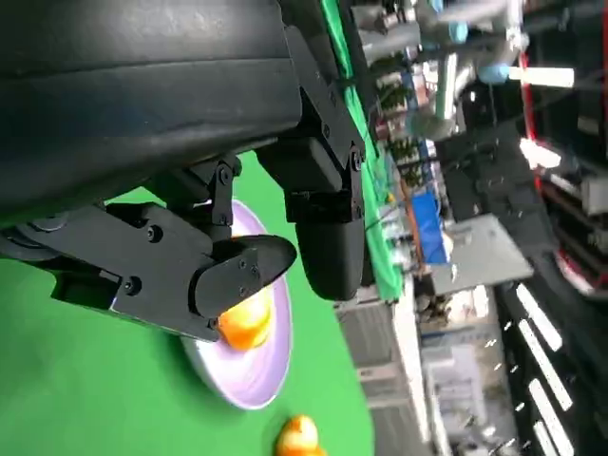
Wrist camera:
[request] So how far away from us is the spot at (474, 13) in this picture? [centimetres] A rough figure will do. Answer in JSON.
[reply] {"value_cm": 142}
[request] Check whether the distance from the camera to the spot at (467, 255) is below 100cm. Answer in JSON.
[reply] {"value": false}
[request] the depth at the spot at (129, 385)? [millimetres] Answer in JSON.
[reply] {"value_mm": 231}
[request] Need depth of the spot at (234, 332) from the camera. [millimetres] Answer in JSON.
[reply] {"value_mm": 323}
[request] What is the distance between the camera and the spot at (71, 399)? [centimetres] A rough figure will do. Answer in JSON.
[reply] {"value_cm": 19}
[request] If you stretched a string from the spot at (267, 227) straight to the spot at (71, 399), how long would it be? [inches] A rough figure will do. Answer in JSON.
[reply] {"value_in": 12}
